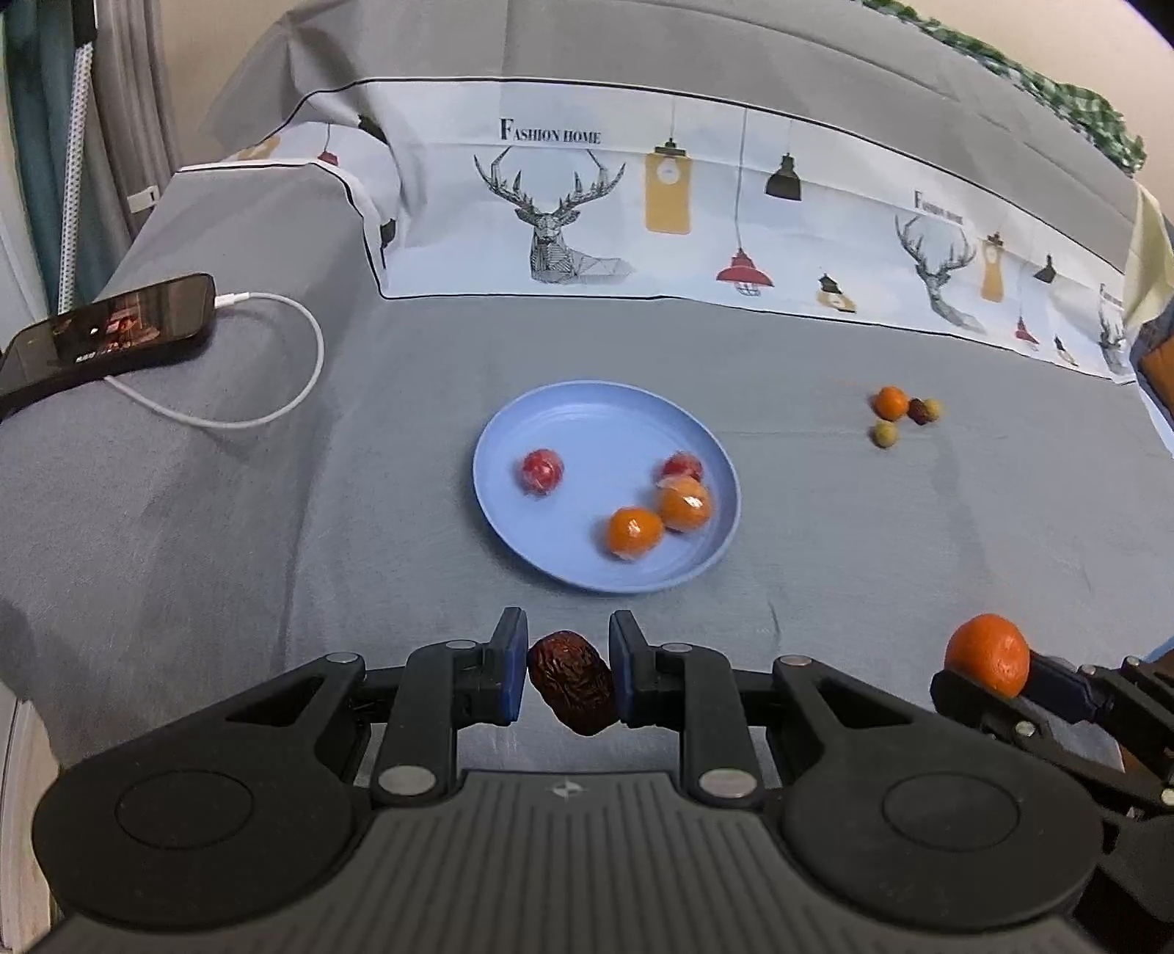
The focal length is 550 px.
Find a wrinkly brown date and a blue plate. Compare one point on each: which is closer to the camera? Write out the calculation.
Wrinkly brown date: pixel (573, 681), depth: about 12.4 cm
Blue plate: pixel (512, 441), depth: about 41.6 cm
Compare the depths: 12.4 < 41.6
Closer: wrinkly brown date
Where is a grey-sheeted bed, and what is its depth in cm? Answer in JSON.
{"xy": [295, 514], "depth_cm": 33.0}
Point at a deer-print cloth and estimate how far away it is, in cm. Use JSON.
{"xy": [661, 212], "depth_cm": 62.1}
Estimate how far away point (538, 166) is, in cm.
58.5
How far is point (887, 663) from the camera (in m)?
0.33
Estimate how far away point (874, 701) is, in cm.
7.6
